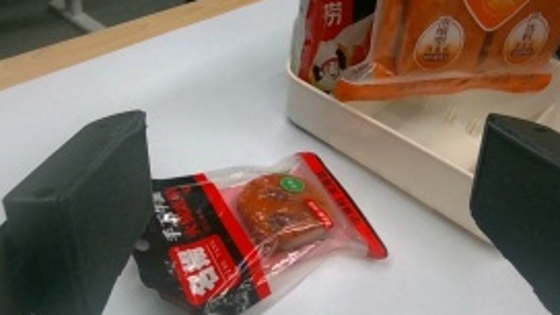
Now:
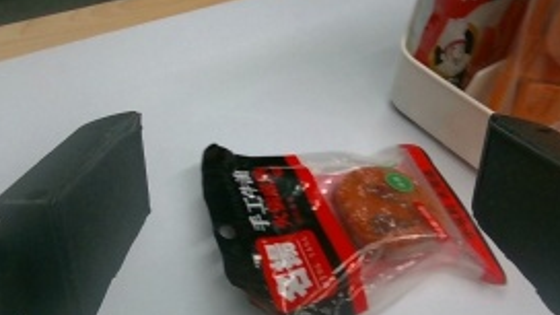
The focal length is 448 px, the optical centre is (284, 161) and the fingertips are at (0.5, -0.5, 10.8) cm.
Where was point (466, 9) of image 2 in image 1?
[333, 32]
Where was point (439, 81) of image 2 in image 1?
[322, 95]
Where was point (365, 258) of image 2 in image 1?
[263, 251]
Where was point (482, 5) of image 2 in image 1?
[346, 27]
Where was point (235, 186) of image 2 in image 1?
[151, 205]
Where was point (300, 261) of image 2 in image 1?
[209, 261]
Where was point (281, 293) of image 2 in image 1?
[192, 290]
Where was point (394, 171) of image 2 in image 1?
[288, 176]
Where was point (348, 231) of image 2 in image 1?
[250, 231]
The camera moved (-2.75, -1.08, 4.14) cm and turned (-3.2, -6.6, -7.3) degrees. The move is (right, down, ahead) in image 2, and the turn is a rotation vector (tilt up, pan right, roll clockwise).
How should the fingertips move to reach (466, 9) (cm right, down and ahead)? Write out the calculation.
In image 1: (333, 32)
Lens distortion: small
With the camera's turn undone = (333, 32) rotated by (3.2, 6.6, 7.3) degrees = (406, 12)
Shift in x = 406 - 466 = -60 px
Pixels from centre = 406 - 284 = 122 px
Depth = (focal length * move right - pixels from centre * move ahead) / shift = (448 * (-2.75) - 122 * 4.14) / (-60) = (-1232 - 505.08) / (-60) = -1737.08 / (-60) = 29.0 cm
Right of the camera = (x - centre x) * depth / focal length = (466 - 284) * 29.0 / 448 = 11.8 cm
Down from the camera = (y - centre y) * depth / focal length = (9 - 161) * 29.0 / 448 = -9.8 cm
From the fingertips = (right, down, depth) - fingertips = (11.8, -9.8, 29.0) - (0.5, -0.5, 10.8) = (11.3, -9.3, 18.2) cm
Between the fingers? no
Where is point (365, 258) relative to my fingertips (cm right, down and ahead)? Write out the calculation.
In image 1: (263, 251)
Lens distortion: small
With the camera's turn undone = (263, 251) rotated by (3.2, 6.6, 7.3) degrees = (305, 225)
Shift in x = 305 - 365 = -60 px
Pixels from centre = 305 - 284 = 21 px
Depth = (focal length * move right - pixels from centre * move ahead) / shift = (448 * (-2.75) - 21 * 4.14) / (-60) = (-1232 - 86.94) / (-60) = -1318.94 / (-60) = 22.0 cm
Right of the camera = (x - centre x) * depth / focal length = (365 - 284) * 22.0 / 448 = 4.0 cm
Down from the camera = (y - centre y) * depth / focal length = (258 - 161) * 22.0 / 448 = 4.8 cm
From the fingertips = (right, down, depth) - fingertips = (4.0, 4.8, 22.0) - (0.5, -0.5, 10.8) = (3.5, 5.3, 11.2) cm
Between the fingers? no
